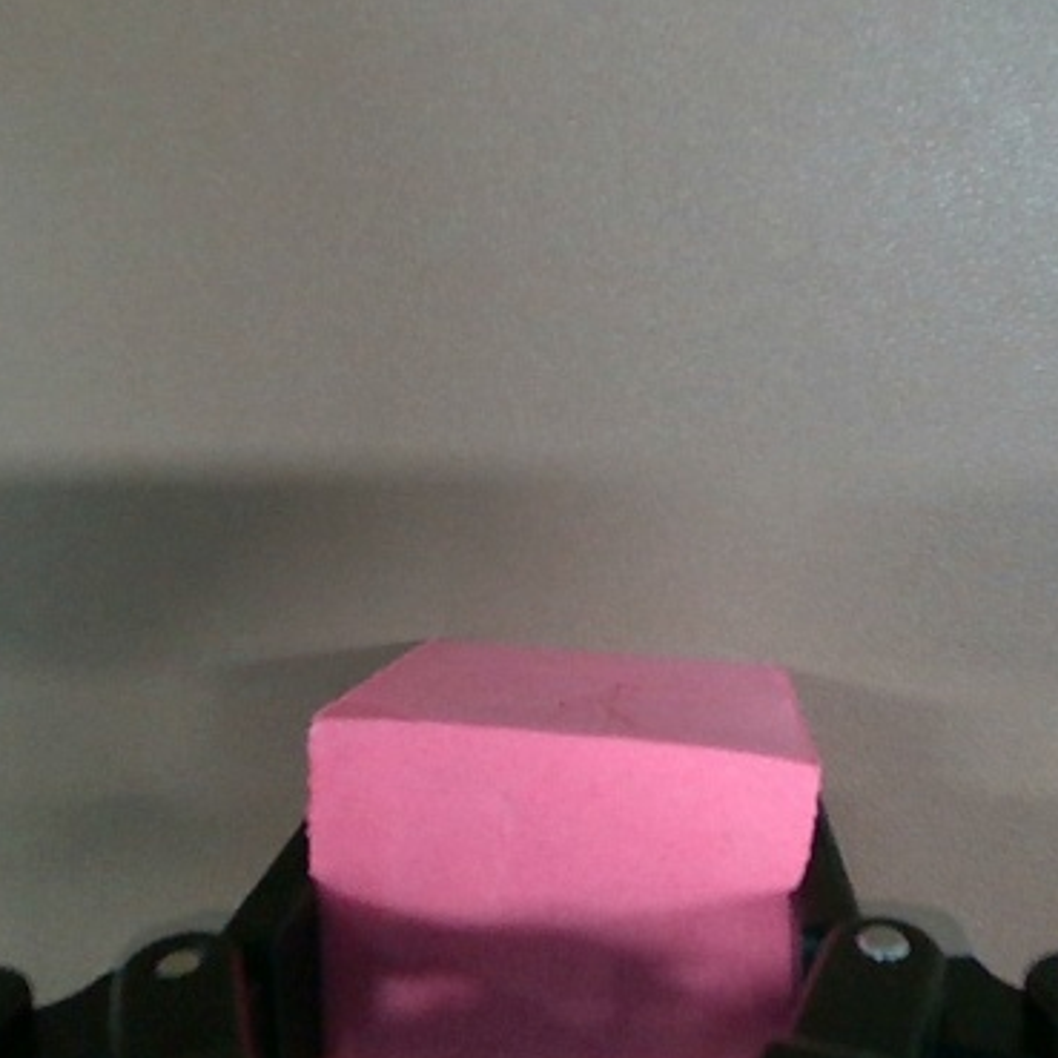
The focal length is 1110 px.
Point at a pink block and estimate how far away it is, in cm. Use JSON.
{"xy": [560, 841], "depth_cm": 12.2}
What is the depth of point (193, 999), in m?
0.105
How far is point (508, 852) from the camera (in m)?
0.122
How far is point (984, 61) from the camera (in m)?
0.174
